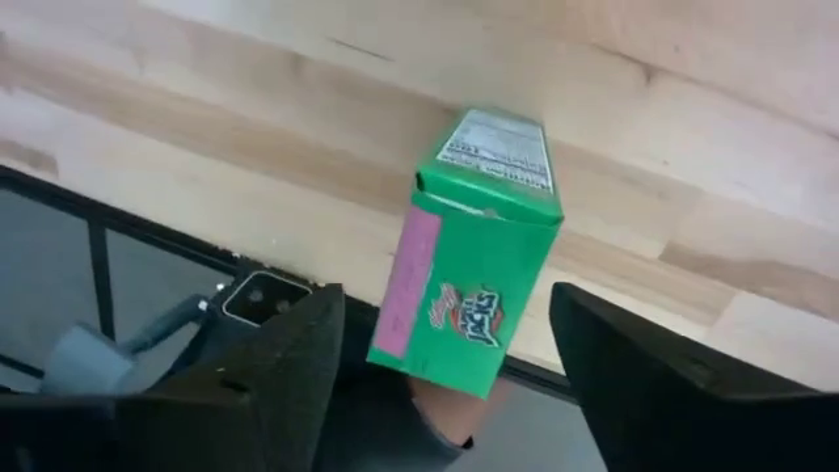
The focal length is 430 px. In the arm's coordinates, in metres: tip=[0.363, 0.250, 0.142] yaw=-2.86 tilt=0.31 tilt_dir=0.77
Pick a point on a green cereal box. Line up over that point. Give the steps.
Green cereal box: at (479, 262)
Where the gripper would land: (471, 265)
Offset right in the picture ≈ 0.002 m
Offset up in the picture ≈ 0.000 m
Picture right, in the arm's axes = (cos(yaw), sin(yaw)) = (cos(-2.86), sin(-2.86)) = (-0.961, -0.278)
Picture up, in the arm's axes = (-sin(yaw), cos(yaw)) = (0.278, -0.961)
Move = offset right × picture right + offset up × picture up = 0.002 × (-0.961, -0.278) + 0.000 × (0.278, -0.961) = (-0.002, -0.001) m
New position = tip + move = (0.363, 0.250) + (-0.002, -0.001) = (0.361, 0.249) m
Length of the move = √((-0.002)² + (-0.001)²) = 0.002 m
Lined up to begin with (within 0.02 m)? 0.002 < 0.02, so yes
